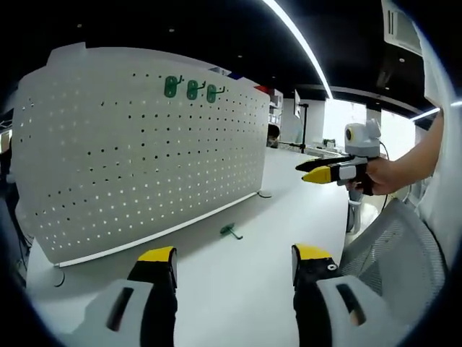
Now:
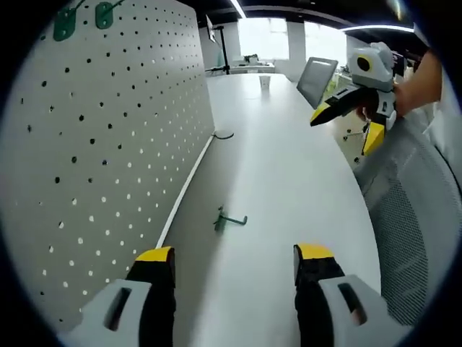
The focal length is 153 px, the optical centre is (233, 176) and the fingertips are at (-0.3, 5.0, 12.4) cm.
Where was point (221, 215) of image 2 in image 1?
[229, 229]
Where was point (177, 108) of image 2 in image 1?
[231, 163]
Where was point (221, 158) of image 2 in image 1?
[251, 206]
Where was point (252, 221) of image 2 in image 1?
[247, 240]
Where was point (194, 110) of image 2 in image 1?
[243, 169]
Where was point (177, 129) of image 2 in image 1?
[227, 174]
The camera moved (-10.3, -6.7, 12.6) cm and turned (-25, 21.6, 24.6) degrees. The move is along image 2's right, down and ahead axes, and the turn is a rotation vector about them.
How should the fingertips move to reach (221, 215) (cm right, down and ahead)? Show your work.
Match in image 1: (229, 229)
Lens distortion: small
Without the rotation = (229, 229) rotated by (25, -21.6, -24.6) degrees = (180, 172)
Disparity in y = 172 - 215 = -43 px
Pixels from centre = 172 - 176 = -4 px
Depth = (focal length · move down - pixels from centre · move ahead) / disparity = (153 · (-6.7) - (-4) · 12.6) / (-43) = (-1025.1 - (-50.4)) / (-43) = -974.7 / (-43) = 22.7 cm
Right of the camera ≈ -1.7 cm
Down from the camera ≈ 6.0 cm
Offset = (right, down, depth) - fingertips = (-1.7, 6.0, 22.7) - (-0.3, 5.0, 12.4) = (-1.4, 1.0, 10.3) cm
Would closing now pinch that exact spot? no
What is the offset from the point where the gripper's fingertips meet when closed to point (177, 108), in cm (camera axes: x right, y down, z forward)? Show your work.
Match in image 1: (231, 163)
Lens distortion: too large to triangulate
Depth ≈ 23.4 cm
Right of the camera ≈ -9.6 cm
Down from the camera ≈ -11.9 cm
Offset = (right, down, depth) - fingertips = (-9.6, -11.9, 23.4) - (-0.3, 5.0, 12.4) = (-9.3, -16.9, 11.0) cm
Would closing now pinch that exact spot? no
